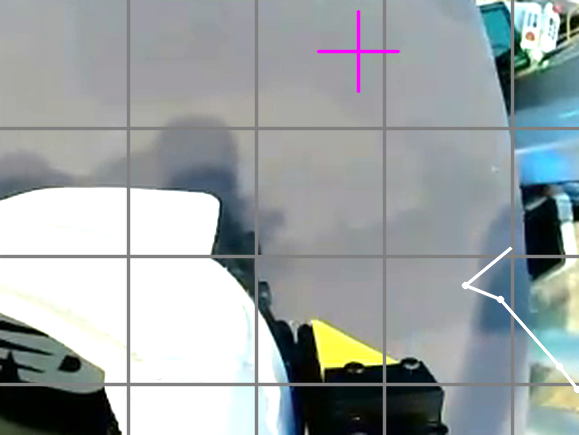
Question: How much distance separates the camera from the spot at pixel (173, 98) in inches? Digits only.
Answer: 13.2

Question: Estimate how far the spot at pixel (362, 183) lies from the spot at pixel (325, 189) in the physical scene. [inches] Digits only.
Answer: 1.4

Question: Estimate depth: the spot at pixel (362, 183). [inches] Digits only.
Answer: 14.7

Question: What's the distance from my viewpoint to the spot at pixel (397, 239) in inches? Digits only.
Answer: 15.1

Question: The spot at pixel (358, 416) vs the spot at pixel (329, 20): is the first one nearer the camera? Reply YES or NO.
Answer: YES

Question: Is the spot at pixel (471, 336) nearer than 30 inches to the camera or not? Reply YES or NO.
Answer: YES

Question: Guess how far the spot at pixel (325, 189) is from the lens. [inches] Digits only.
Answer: 14.4

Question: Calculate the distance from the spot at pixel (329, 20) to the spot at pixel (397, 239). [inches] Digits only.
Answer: 8.7

